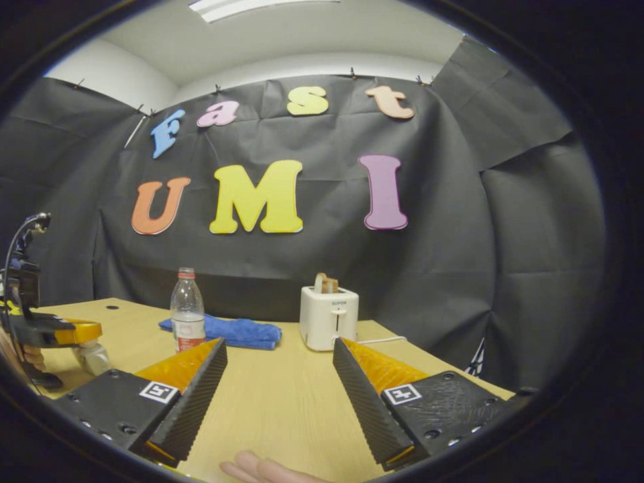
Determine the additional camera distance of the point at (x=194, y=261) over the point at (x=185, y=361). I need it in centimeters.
about 63.2 centimetres

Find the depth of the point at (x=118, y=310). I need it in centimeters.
about 48.7 centimetres

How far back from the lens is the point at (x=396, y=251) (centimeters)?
about 69.4 centimetres

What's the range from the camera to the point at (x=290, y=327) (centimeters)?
about 66.7 centimetres

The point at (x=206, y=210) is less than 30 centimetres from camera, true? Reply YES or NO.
NO

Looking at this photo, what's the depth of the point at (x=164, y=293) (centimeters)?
about 69.4 centimetres

